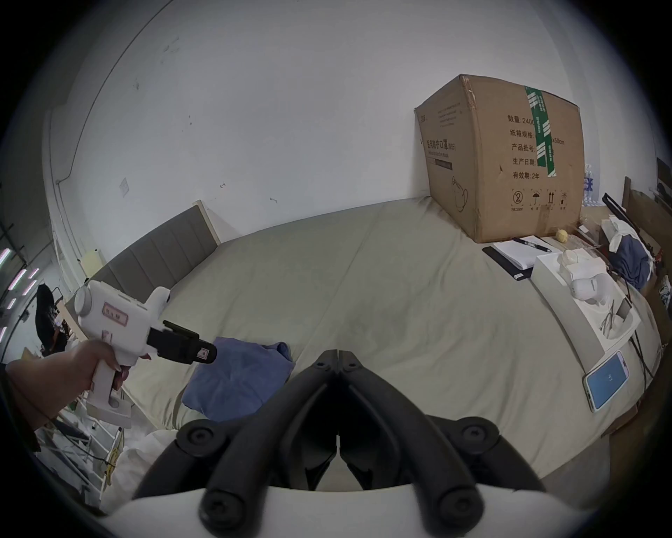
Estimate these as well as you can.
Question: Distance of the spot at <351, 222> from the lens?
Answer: around 88.6 centimeters

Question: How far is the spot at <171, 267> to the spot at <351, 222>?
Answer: around 107.3 centimeters

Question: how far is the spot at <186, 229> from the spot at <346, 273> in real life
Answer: around 117.3 centimeters

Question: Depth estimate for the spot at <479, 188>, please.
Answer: around 43.0 centimeters

